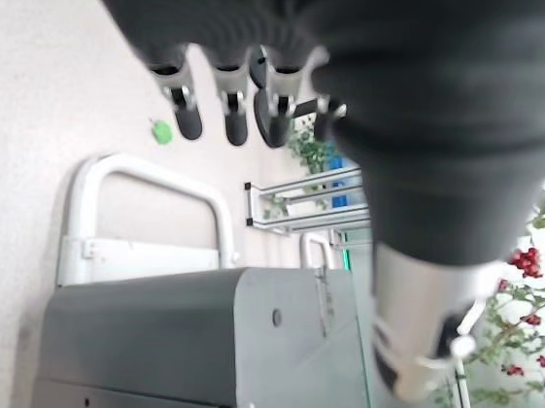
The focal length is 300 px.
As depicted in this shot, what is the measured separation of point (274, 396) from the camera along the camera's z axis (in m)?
0.309

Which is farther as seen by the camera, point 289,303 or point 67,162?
point 67,162

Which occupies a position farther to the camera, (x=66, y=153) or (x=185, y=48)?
(x=66, y=153)

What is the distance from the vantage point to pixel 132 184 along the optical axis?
0.688 meters

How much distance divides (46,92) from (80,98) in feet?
0.214

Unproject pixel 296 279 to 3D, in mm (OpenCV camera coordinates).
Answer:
(35, 109, 433)

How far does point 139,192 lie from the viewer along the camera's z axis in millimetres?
700

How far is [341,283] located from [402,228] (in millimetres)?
645

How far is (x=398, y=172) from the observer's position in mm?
64

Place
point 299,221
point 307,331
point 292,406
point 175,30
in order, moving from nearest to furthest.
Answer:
point 175,30, point 292,406, point 307,331, point 299,221

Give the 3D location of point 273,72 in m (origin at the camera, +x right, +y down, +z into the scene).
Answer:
(0.000, -0.056, 0.136)

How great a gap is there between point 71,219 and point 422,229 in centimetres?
59.6

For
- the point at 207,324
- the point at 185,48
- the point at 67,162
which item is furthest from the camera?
the point at 67,162

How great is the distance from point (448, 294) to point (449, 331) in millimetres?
12

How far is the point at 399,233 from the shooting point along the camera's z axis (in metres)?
0.070

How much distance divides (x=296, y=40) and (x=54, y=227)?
0.591m

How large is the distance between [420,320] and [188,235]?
78.6cm

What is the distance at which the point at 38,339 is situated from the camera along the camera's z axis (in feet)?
1.506

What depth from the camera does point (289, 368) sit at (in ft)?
1.169

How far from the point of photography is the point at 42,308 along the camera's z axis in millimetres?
475

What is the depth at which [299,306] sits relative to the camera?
1.378 feet

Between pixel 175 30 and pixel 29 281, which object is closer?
pixel 175 30

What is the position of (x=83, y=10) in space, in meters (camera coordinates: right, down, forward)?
(-0.412, -0.419, 0.704)
